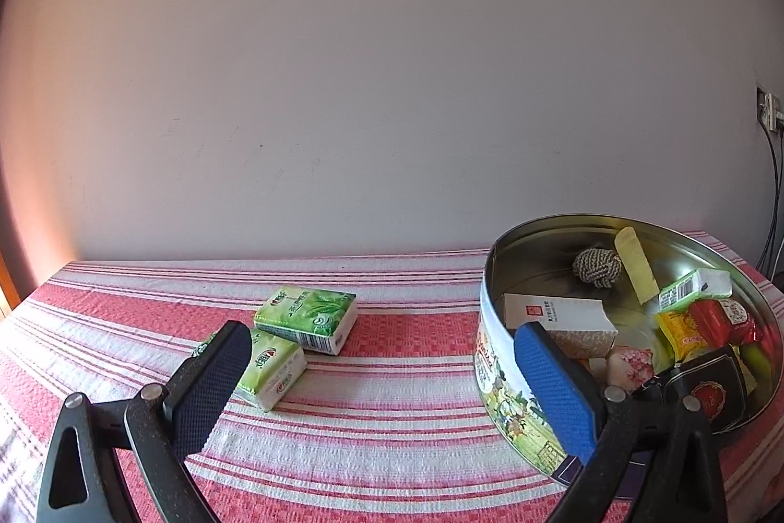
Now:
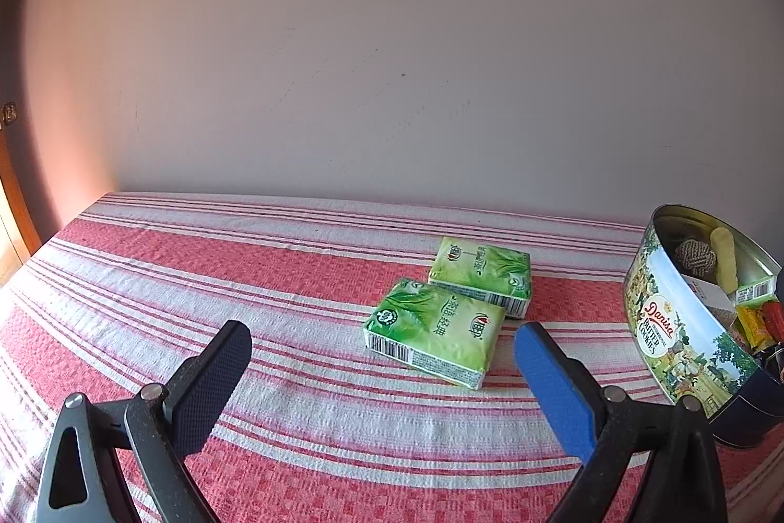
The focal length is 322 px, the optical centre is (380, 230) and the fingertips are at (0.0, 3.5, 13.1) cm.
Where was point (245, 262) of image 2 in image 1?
[148, 314]
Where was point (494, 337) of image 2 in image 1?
[275, 368]
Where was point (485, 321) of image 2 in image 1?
[271, 354]
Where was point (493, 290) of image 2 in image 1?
[299, 329]
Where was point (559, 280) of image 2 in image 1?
[401, 317]
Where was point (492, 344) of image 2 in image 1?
[275, 374]
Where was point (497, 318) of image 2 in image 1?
[284, 352]
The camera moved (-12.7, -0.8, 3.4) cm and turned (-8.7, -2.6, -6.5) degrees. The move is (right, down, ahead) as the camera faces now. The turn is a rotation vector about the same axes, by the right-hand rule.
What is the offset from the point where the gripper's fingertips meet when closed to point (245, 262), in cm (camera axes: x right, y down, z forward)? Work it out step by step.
Same point in image 1: (148, 314)
Lens distortion: too large to triangulate
Depth by eye ≈ 25.2 cm
Right of the camera ≈ -11.3 cm
Down from the camera ≈ 2.7 cm
From the fingertips = (right, down, depth) - fingertips = (-11.3, 2.7, 25.2) - (0.0, 3.5, 13.1) = (-11.3, -0.8, 12.1) cm
Between the fingers? no
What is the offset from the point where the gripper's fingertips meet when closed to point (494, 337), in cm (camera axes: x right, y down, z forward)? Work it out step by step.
Same point in image 1: (275, 368)
Lens distortion: too large to triangulate
Depth by eye ≈ 15.9 cm
Right of the camera ≈ 6.1 cm
Down from the camera ≈ 5.8 cm
From the fingertips = (right, down, depth) - fingertips = (6.1, 5.8, 15.9) - (0.0, 3.5, 13.1) = (6.1, 2.3, 2.8) cm
Between the fingers? no
